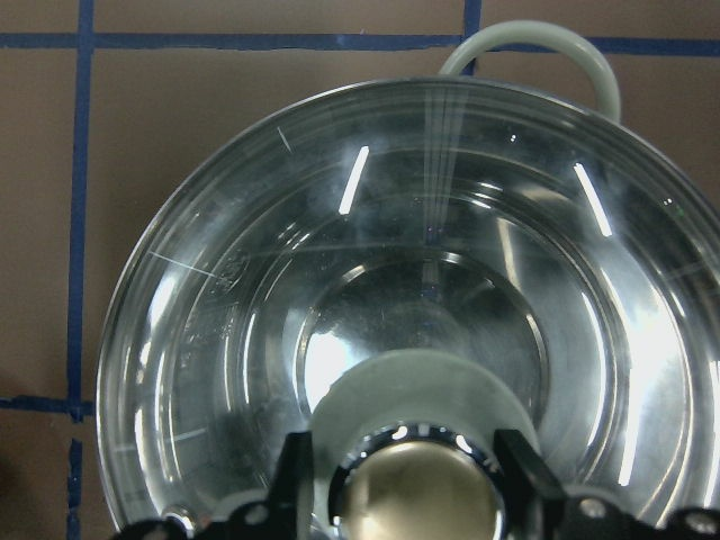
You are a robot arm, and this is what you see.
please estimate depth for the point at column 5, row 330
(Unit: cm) around 34.5 centimetres
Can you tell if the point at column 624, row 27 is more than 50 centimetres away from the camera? no
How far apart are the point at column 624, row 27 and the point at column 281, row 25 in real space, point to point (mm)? around 205 millimetres
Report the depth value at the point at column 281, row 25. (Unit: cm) around 32.3 centimetres
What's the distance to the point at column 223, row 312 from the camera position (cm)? around 22.5 centimetres
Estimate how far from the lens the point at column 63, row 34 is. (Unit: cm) around 33.6 centimetres
